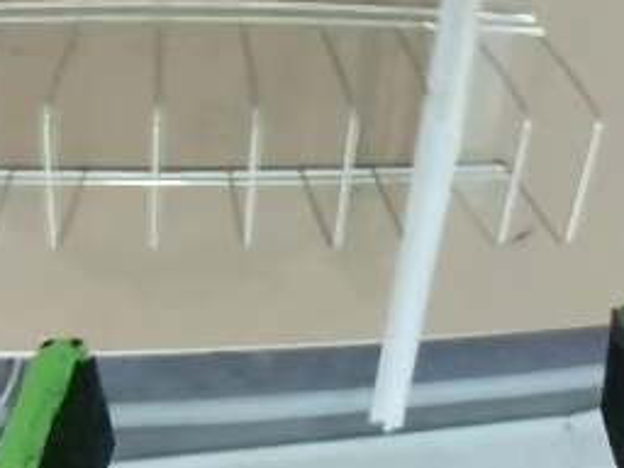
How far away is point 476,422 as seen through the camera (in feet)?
6.13

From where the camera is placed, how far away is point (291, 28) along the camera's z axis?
0.41 meters

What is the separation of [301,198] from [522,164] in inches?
4.78

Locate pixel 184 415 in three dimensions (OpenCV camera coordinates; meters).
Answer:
(-0.264, 0.375, 1.790)

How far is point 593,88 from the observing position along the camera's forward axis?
457mm

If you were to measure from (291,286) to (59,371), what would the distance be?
36.6 centimetres

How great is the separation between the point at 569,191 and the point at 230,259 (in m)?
0.19

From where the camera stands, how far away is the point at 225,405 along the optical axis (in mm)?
1797

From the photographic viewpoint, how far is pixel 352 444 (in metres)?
1.80

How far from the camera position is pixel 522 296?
0.52 meters

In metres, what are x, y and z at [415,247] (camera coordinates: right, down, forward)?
(0.035, 0.005, 0.301)

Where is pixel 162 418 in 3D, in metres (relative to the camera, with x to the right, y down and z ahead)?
(-0.309, 0.379, 1.782)

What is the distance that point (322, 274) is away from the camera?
1.613 feet

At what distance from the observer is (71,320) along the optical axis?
488 mm

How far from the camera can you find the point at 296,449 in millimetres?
1784

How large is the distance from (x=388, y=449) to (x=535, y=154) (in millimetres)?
1415

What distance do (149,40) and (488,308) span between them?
0.26 meters

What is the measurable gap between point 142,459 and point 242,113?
56.57 inches
